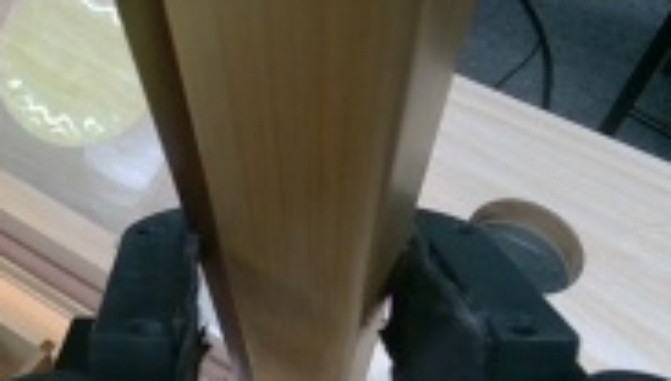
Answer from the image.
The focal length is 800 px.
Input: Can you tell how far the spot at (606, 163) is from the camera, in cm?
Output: Looks like 39.3 centimetres.
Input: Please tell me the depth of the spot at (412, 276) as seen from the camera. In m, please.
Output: The camera is 0.094 metres from the spot at (412, 276).
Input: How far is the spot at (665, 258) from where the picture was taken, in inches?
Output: Close to 14.2 inches.
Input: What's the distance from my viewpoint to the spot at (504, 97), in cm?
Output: Around 41.2 centimetres.
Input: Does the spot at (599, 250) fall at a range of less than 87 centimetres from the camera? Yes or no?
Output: yes
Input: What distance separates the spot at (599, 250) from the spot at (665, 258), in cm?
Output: About 2.8 centimetres, straight-line.
